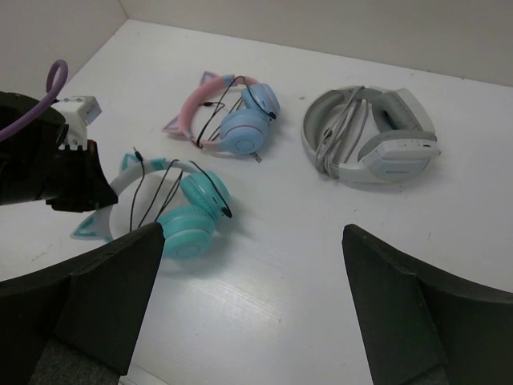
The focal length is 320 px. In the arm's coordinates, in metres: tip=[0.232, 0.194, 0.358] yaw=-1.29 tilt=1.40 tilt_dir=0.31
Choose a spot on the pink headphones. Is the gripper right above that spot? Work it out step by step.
Pink headphones: pixel (244, 127)
Going straight down, the gripper lands at: (298, 325)
Error right in the picture ≈ -0.071 m
Error up in the picture ≈ 0.303 m
Picture right, in the arm's axes = (cos(yaw), sin(yaw)) = (cos(-1.29), sin(-1.29)) = (0.277, -0.961)
Picture up, in the arm's axes = (-sin(yaw), cos(yaw)) = (0.961, 0.277)
Move = error right × picture right + error up × picture up = -0.071 × (0.277, -0.961) + 0.303 × (0.961, 0.277) = (0.272, 0.152) m
New position = tip + move = (0.232, 0.194) + (0.272, 0.152) = (0.504, 0.346) m
Length of the move = √(0.272² + 0.152²) = 0.312 m
Lined up (within 0.02 m)? 0.312 ≥ 0.02, so no
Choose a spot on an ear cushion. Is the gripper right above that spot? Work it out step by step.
Ear cushion: pixel (187, 224)
Going straight down, the gripper lands at: (298, 325)
Error right in the picture ≈ -0.147 m
Error up in the picture ≈ 0.126 m
Picture right, in the arm's axes = (cos(yaw), sin(yaw)) = (cos(-1.29), sin(-1.29)) = (0.277, -0.961)
Picture up, in the arm's axes = (-sin(yaw), cos(yaw)) = (0.961, 0.277)
Move = error right × picture right + error up × picture up = -0.147 × (0.277, -0.961) + 0.126 × (0.961, 0.277) = (0.080, 0.176) m
New position = tip + move = (0.232, 0.194) + (0.080, 0.176) = (0.312, 0.370) m
Length of the move = √(0.080² + 0.176²) = 0.193 m
Lined up (within 0.02 m)? 0.193 ≥ 0.02, so no
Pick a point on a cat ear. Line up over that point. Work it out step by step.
Cat ear: pixel (131, 160)
Going straight down, the gripper lands at: (298, 325)
Error right in the picture ≈ -0.263 m
Error up in the picture ≈ 0.251 m
Picture right, in the arm's axes = (cos(yaw), sin(yaw)) = (cos(-1.29), sin(-1.29)) = (0.277, -0.961)
Picture up, in the arm's axes = (-sin(yaw), cos(yaw)) = (0.961, 0.277)
Move = error right × picture right + error up × picture up = -0.263 × (0.277, -0.961) + 0.251 × (0.961, 0.277) = (0.168, 0.322) m
New position = tip + move = (0.232, 0.194) + (0.168, 0.322) = (0.400, 0.516) m
Length of the move = √(0.168² + 0.322²) = 0.363 m
Lined up to begin with (within 0.02 m)? 0.363 ≥ 0.02, so no
